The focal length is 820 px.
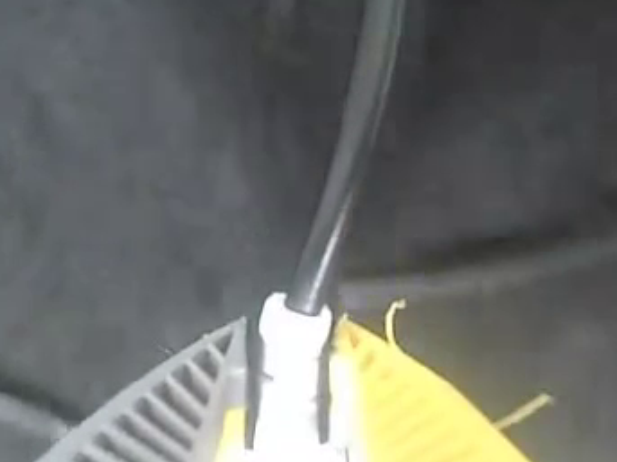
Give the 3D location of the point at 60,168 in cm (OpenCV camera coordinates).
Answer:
(-4.3, -1.1, 14.4)

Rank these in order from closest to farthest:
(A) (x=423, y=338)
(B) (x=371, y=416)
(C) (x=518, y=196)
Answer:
(B) (x=371, y=416), (C) (x=518, y=196), (A) (x=423, y=338)

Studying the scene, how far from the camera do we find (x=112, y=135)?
0.466 ft

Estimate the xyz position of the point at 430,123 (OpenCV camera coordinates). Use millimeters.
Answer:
(22, -20, 149)

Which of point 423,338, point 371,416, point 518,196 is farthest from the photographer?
point 423,338

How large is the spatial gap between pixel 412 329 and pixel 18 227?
3.31 inches

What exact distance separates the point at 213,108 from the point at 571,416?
127 millimetres

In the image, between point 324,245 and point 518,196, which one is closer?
point 324,245

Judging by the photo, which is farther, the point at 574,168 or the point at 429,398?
the point at 574,168

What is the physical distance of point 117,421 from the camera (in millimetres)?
100

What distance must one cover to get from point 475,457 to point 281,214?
7.0cm

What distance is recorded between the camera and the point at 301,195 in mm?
155

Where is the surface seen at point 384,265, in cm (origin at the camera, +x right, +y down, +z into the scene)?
(1.6, 0.7, 16.8)

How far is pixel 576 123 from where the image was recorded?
0.15 metres

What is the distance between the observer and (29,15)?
128 mm

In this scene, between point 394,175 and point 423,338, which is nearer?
point 394,175

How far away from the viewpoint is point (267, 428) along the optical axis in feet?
0.40

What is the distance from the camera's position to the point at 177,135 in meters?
0.14

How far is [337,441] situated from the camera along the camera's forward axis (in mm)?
123

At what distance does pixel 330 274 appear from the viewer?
117mm

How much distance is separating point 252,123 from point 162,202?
2.3 centimetres

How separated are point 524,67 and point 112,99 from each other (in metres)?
0.07

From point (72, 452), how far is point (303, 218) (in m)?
0.07
